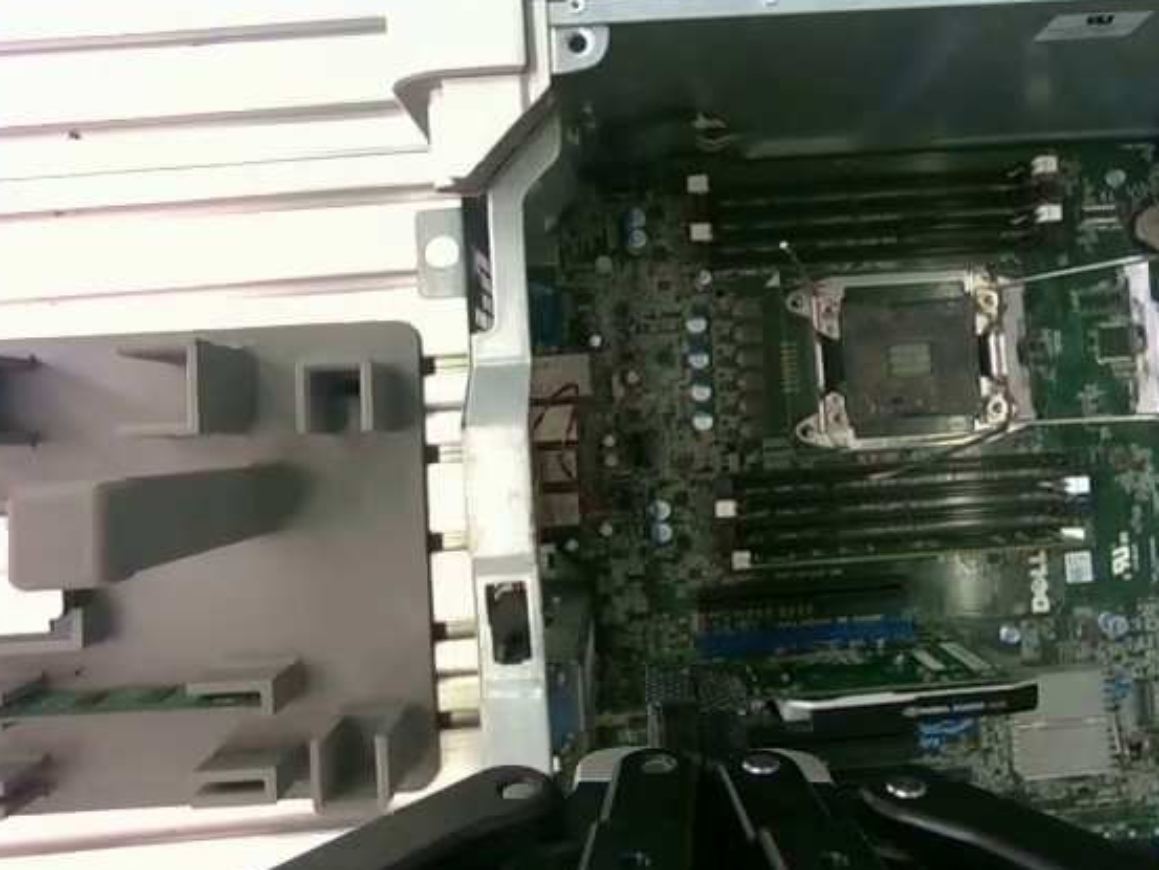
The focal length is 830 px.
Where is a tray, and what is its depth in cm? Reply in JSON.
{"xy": [187, 506], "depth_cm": 28.0}
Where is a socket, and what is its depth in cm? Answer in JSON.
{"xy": [906, 361], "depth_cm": 35.9}
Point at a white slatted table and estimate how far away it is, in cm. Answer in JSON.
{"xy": [187, 110], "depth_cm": 37.6}
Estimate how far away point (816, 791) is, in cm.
11.3
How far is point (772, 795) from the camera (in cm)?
11.0
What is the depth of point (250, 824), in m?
0.36
